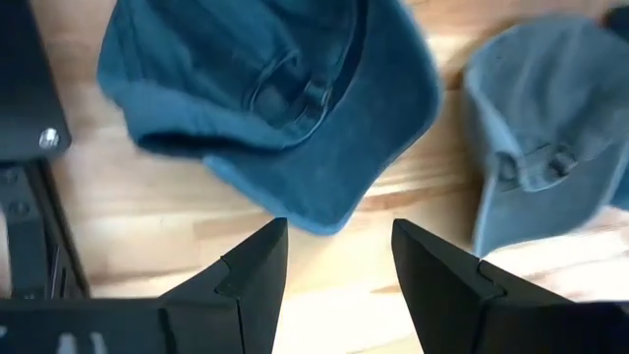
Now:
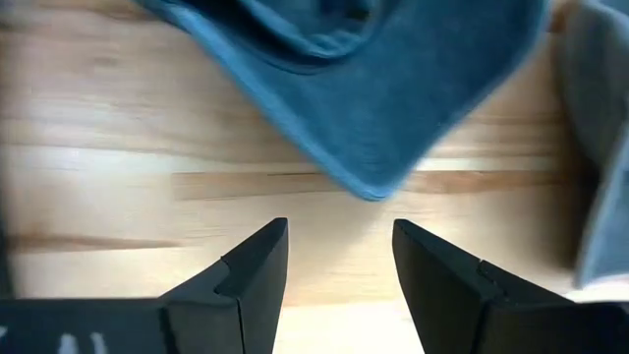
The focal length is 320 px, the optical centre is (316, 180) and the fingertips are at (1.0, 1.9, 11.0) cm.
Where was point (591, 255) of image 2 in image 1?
[479, 235]
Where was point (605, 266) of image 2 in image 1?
[497, 241]
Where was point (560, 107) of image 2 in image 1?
[461, 142]
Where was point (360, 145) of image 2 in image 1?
[320, 197]
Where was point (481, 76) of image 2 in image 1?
[403, 133]
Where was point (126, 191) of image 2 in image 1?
[161, 238]
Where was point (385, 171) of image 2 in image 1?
[339, 212]
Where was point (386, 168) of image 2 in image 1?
[340, 209]
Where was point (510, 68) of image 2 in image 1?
[422, 129]
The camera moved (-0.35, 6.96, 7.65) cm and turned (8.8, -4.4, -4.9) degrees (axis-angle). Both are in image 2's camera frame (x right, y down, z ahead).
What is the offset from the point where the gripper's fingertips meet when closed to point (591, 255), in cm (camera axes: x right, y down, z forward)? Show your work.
Same point in image 1: (479, 235)
Lens distortion: small
Corrected for the turn = (479, 235) rotated by (-8.8, 4.4, 4.9) degrees = (511, 307)
Parallax in x = 511 - 591 = -80 px
Pixels from centre = 511 - 316 = 195 px
Depth = (focal length · move right - pixels from centre · move ahead) / parallax = (320 · (-0.35) - 195 · 7.65) / (-80) = (-112 - 1491.75) / (-80) = -1603.75 / (-80) = 20.0 cm
Right of the camera ≈ 17.4 cm
Down from the camera ≈ 4.8 cm
From the fingertips = (right, down, depth) - fingertips = (17.4, 4.8, 20.0) - (1.0, 1.9, 11.0) = (16.4, 2.9, 9.0) cm
Between the fingers? no
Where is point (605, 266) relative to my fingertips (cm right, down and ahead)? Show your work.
Same point in image 1: (497, 241)
Lens distortion: small
Corrected for the turn = (497, 241) rotated by (-8.8, 4.4, 4.9) degrees = (532, 317)
Parallax in x = 532 - 605 = -73 px
Pixels from centre = 532 - 316 = 216 px
Depth = (focal length · move right - pixels from centre · move ahead) / parallax = (320 · (-0.35) - 216 · 7.65) / (-73) = (-112 - 1652.4) / (-73) = -1764.4 / (-73) = 24.2 cm
Right of the camera ≈ 22.2 cm
Down from the camera ≈ 6.6 cm
From the fingertips = (right, down, depth) - fingertips = (22.2, 6.6, 24.2) - (1.0, 1.9, 11.0) = (21.2, 4.7, 13.2) cm
Between the fingers? no
